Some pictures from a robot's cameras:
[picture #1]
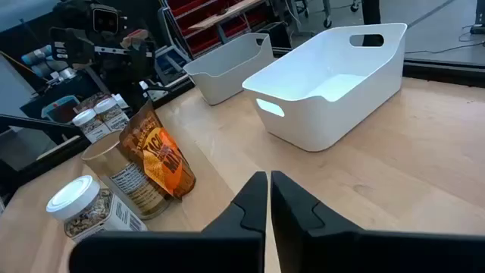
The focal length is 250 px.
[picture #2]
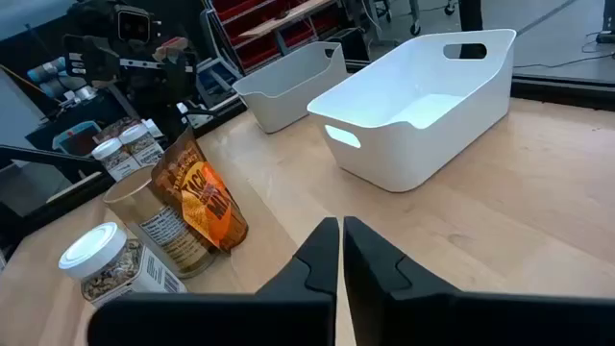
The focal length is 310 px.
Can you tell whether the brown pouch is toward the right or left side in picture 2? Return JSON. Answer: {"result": "left"}
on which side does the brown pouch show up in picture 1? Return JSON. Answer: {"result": "left"}
